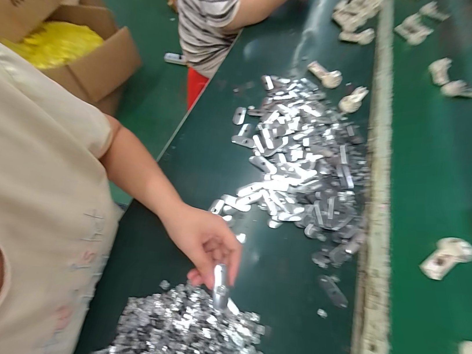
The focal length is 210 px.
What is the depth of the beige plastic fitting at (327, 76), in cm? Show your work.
Opposite edges: (307, 68), (341, 82)
True size ≈ 9.6 cm
Apparent size = √((341 − 307)² + (82 − 68)²) = 37 px
Distance from the camera = focal length × true size ÷ apparent size = 210 × 9.6 ÷ 37 = 54.5 cm
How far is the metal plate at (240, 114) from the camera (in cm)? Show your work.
Opposite edges: (241, 106), (236, 125)
True size ≈ 4.3 cm
Apparent size = √((241 − 236)² + (125 − 106)²) = 20 px
Distance from the camera = focal length × true size ÷ apparent size = 210 × 4.3 ÷ 20 = 45.1 cm
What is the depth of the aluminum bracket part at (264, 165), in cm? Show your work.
Opposite edges: (251, 156), (275, 173)
True size ≈ 6.0 cm
Apparent size = √((275 − 251)² + (173 − 156)²) = 29 px
Distance from the camera = focal length × true size ÷ apparent size = 210 × 6.0 ÷ 29 = 43.4 cm
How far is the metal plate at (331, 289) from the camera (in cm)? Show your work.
Opposite edges: (321, 275), (345, 307)
True size ≈ 6.3 cm
Apparent size = √((345 − 321)² + (307 − 275)²) = 40 px
Distance from the camera = focal length × true size ÷ apparent size = 210 × 6.3 ÷ 40 = 33.1 cm
